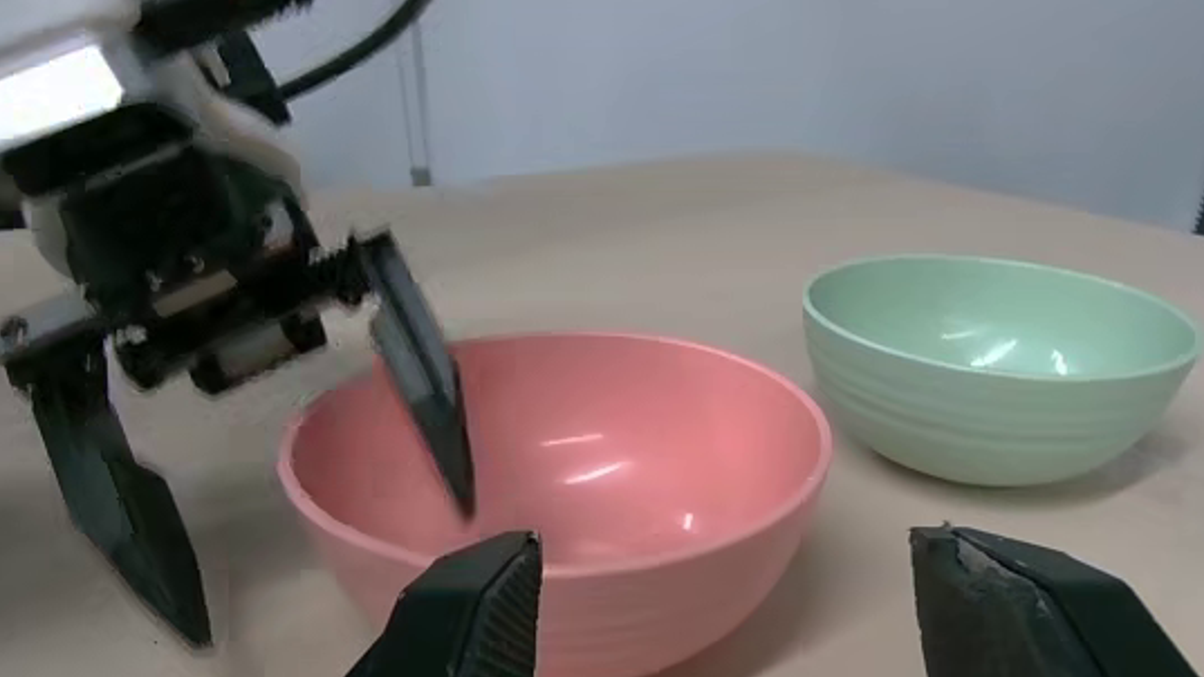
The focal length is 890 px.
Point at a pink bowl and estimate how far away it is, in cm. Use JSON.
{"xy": [662, 462], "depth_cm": 26.8}
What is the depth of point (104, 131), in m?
0.16
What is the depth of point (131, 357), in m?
0.20
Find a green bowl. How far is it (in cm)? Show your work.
Location: (1030, 411)
Edge pixels: (811, 355), (1175, 390)
Size in the image = sqrt((1175 - 811)^2 + (390 - 355)^2) = 366 px
Actual size ≈ 10.9 cm
Depth = focal length * actual size / size in the image = 890 * 10.9 / 366 = 26.5 cm
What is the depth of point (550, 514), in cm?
26.0
